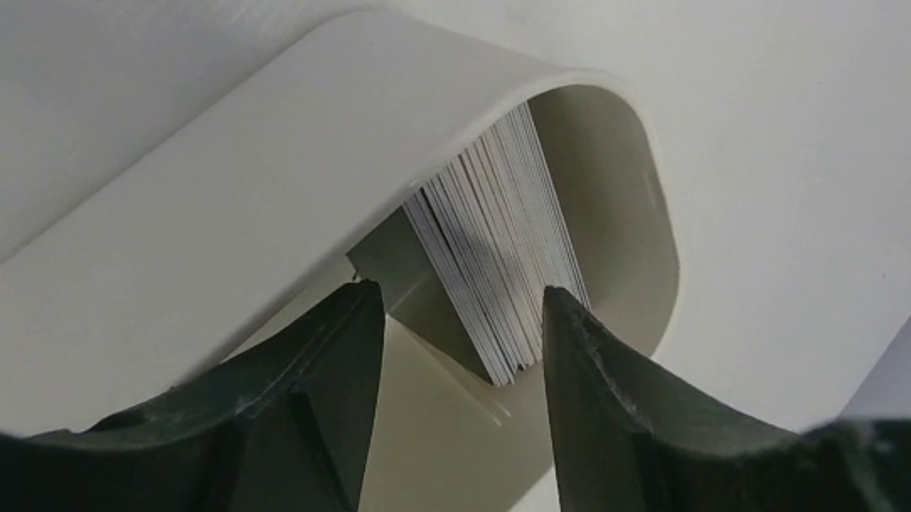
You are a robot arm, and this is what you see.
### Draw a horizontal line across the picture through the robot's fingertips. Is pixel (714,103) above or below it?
above

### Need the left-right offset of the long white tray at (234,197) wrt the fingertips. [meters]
left by 0.042

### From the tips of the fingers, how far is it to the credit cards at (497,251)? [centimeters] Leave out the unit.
1.5

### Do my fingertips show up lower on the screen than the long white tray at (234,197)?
yes

